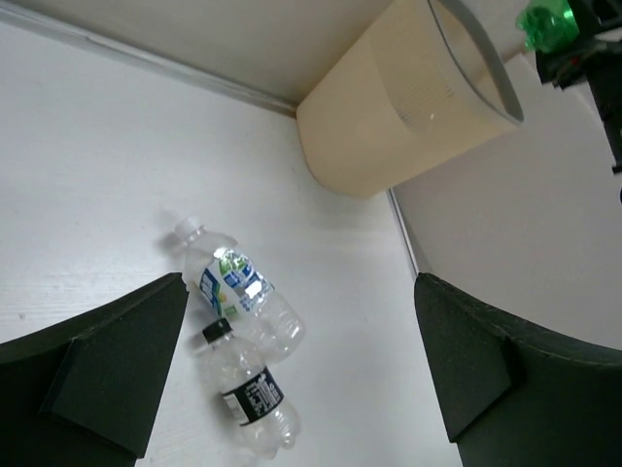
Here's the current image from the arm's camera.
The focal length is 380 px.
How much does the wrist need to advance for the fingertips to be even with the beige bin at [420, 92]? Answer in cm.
About 39.6 cm.
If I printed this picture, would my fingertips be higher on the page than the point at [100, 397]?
Yes.
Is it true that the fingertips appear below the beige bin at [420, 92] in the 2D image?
Yes.
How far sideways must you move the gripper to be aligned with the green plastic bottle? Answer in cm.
Right 25.6 cm.
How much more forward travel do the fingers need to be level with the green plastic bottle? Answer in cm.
About 34.8 cm.
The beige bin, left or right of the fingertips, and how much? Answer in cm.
Right 15.2 cm.
